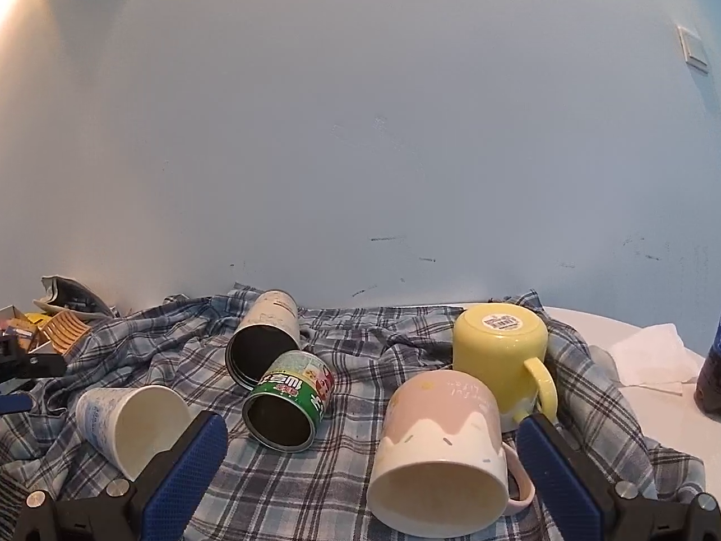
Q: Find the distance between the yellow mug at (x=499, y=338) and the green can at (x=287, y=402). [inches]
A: roughly 6.8 inches
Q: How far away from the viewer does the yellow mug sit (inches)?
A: I'd say 10.0 inches.
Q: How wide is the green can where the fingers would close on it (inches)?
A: Best guess: 2.3 inches.
